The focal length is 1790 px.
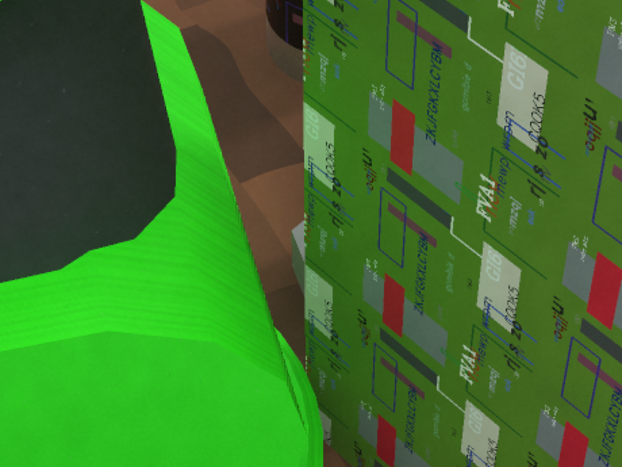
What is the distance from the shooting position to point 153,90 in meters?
0.374

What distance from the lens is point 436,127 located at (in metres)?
0.382

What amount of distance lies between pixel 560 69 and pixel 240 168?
25.8 cm

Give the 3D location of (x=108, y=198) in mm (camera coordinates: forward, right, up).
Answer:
(362, -41, 7)

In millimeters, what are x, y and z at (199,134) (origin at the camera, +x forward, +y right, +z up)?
(423, -26, 23)

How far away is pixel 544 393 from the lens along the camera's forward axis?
406 millimetres

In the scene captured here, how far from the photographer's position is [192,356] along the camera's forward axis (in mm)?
367

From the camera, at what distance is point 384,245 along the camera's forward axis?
0.427 metres

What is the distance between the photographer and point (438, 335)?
430 mm

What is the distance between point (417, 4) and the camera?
0.363 m

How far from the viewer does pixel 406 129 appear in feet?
1.285

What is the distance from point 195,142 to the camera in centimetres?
41.8

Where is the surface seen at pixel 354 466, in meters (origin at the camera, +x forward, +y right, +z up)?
(0.508, 0.012, -0.066)
